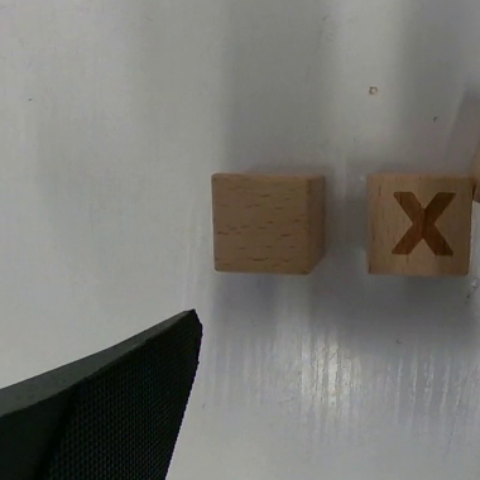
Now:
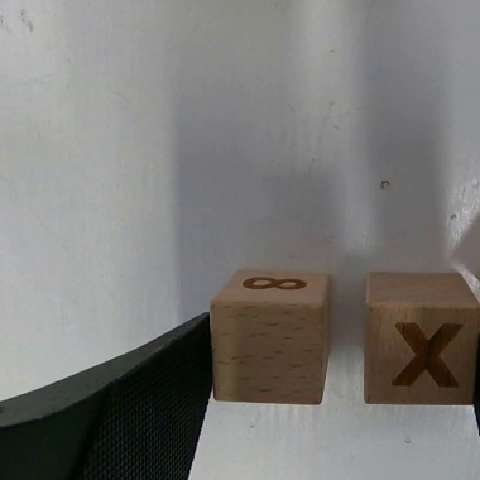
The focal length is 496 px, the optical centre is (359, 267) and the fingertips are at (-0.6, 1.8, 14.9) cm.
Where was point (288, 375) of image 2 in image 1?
[279, 245]
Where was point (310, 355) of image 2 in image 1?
[298, 225]
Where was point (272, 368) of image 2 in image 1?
[264, 237]
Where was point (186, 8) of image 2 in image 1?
out of view
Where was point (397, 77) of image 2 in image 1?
out of view
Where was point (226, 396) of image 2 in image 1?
[225, 265]
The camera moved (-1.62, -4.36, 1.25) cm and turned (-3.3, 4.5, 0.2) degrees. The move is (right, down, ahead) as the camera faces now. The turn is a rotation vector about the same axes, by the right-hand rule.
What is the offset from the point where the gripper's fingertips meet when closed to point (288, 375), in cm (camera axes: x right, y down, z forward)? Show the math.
Same point in image 1: (279, 245)
Lens distortion: small
Corrected for the turn = (279, 245) rotated by (3.3, -4.5, -0.2) degrees = (238, 216)
Disparity in y = 216 - 375 = -159 px
Pixels from centre = 216 - 267 = -51 px
Depth = (focal length * move down - pixels from centre * move ahead) / disparity = (496 * (-4.36) - (-51) * 1.25) / (-159) = (-2162.56 - (-63.75)) / (-159) = -2098.81 / (-159) = 13.2 cm
Right of the camera = (x - centre x) * depth / focal length = (288 - 359) * 13.2 / 496 = -1.9 cm
Down from the camera = (y - centre y) * depth / focal length = (375 - 267) * 13.2 / 496 = 2.9 cm
Offset = (right, down, depth) - fingertips = (-1.9, 2.9, 13.2) - (-0.6, 1.8, 14.9) = (-1.3, 1.1, -1.7) cm
Between the fingers? yes
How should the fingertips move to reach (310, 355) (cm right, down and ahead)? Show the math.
Same point in image 1: (298, 225)
Lens distortion: small
Corrected for the turn = (298, 225) rotated by (3.3, -4.5, -0.2) degrees = (257, 196)
Disparity in y = 196 - 355 = -159 px
Pixels from centre = 196 - 267 = -71 px
Depth = (focal length * move down - pixels from centre * move ahead) / disparity = (496 * (-4.36) - (-71) * 1.25) / (-159) = (-2162.56 - (-88.75)) / (-159) = -2073.81 / (-159) = 13.0 cm
Right of the camera = (x - centre x) * depth / focal length = (310 - 359) * 13.0 / 496 = -1.3 cm
Down from the camera = (y - centre y) * depth / focal length = (355 - 267) * 13.0 / 496 = 2.3 cm
Offset = (right, down, depth) - fingertips = (-1.3, 2.3, 13.0) - (-0.6, 1.8, 14.9) = (-0.7, 0.5, -1.9) cm
Between the fingers? maybe
